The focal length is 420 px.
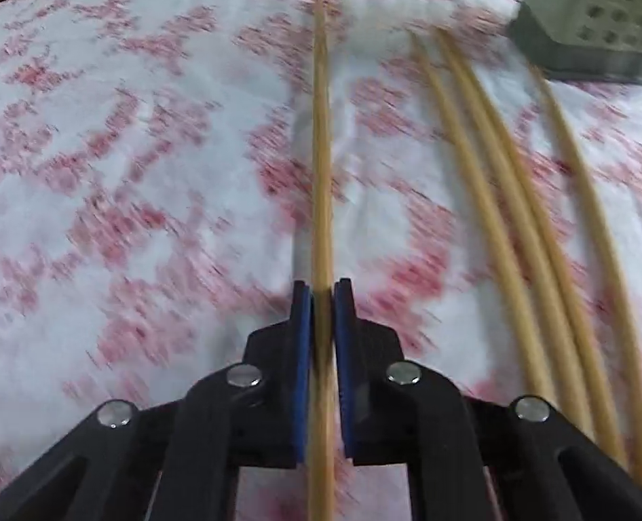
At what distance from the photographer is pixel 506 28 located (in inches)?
8.09

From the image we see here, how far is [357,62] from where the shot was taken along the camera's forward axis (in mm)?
189

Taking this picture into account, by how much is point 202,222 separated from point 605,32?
0.718 feet

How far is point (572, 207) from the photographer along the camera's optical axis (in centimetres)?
14.8

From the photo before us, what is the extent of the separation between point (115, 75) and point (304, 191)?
13.4 centimetres

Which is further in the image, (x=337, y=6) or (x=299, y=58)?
(x=337, y=6)

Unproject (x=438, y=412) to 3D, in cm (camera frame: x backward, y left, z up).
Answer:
(-6.6, -2.0, -2.6)

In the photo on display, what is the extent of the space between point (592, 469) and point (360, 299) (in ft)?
0.31

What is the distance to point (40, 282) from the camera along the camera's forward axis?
0.449ft

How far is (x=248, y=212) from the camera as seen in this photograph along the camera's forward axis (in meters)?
0.15

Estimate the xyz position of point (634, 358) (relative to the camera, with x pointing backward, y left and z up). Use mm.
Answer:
(-116, -110, -40)

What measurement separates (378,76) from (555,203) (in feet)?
0.33

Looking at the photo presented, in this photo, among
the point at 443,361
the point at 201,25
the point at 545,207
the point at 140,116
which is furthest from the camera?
the point at 201,25

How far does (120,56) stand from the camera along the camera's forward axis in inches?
7.85

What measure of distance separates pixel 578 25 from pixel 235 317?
0.678ft

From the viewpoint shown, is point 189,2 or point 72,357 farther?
point 189,2

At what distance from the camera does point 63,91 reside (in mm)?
188

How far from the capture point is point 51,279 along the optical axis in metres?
0.14

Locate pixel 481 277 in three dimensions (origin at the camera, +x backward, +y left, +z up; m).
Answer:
(-0.137, -0.055, -0.007)

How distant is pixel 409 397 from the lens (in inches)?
2.75

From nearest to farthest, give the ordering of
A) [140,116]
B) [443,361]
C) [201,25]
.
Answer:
[443,361] → [140,116] → [201,25]

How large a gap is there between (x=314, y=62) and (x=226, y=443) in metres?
0.18

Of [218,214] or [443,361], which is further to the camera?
[218,214]
